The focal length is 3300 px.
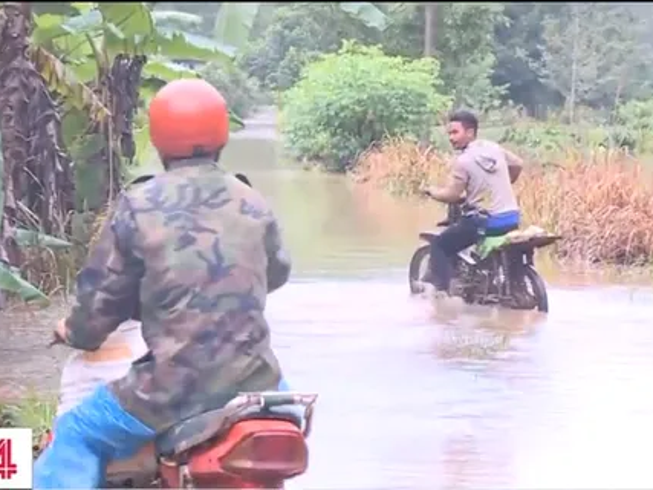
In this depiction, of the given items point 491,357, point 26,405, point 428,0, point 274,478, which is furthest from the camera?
point 491,357

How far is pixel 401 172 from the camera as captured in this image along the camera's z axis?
1216 centimetres

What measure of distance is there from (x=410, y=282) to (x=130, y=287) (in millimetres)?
6666

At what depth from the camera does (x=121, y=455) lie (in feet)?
24.4

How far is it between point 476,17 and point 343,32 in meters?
0.53

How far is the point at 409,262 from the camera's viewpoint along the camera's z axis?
543 inches

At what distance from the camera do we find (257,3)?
7309 mm

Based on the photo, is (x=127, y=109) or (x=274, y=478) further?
(x=127, y=109)

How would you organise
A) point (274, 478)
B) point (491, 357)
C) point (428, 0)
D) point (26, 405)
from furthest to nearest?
point (491, 357), point (26, 405), point (428, 0), point (274, 478)

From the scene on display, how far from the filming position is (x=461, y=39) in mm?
10320

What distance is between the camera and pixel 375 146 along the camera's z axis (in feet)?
37.6

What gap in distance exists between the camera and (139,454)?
745cm

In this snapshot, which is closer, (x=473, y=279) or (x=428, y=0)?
(x=428, y=0)

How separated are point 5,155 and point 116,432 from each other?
5.54 m

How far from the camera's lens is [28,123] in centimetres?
1273

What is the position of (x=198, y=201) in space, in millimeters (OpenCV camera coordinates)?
(-276, -94, 7094)

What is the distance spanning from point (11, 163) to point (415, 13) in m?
2.99

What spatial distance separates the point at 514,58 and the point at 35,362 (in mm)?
2620

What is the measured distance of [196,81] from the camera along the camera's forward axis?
7320 mm

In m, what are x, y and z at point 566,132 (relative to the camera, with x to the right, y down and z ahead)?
(0.85, -0.40, 11.66)

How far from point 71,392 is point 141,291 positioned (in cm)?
95

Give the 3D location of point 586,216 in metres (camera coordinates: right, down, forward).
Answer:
(1.09, -0.12, 13.80)

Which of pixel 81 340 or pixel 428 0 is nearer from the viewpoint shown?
pixel 81 340
